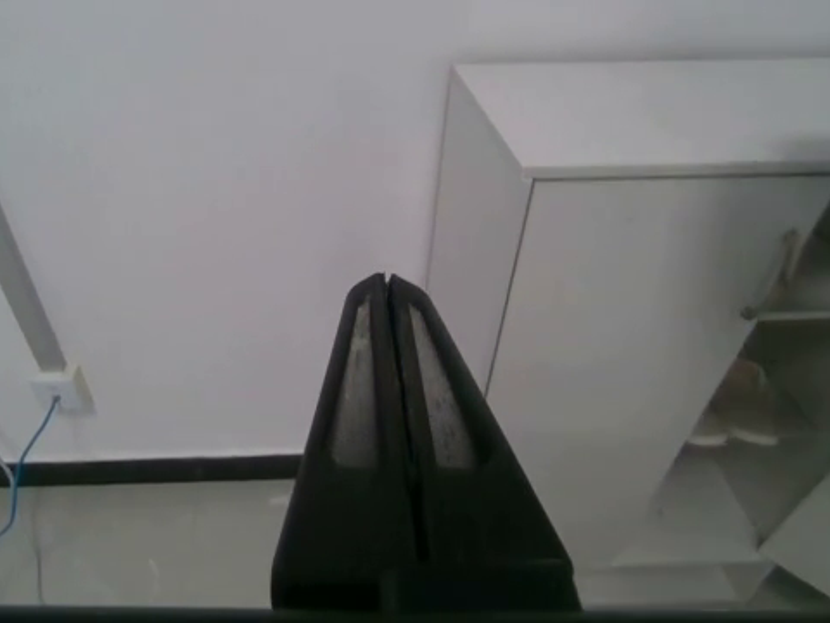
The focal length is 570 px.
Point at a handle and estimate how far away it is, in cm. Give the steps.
Location: (775, 284)
Edges: (753, 320), (799, 235)
Size in the image = sqrt((799 - 753)^2 + (320 - 235)^2) = 97 px
Real size ≈ 8.0 cm
Depth = focal length * real size / size in the image = 570 * 8.0 / 97 = 47.0 cm
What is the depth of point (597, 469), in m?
0.632
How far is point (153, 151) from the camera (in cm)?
63.7
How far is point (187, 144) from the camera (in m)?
0.634
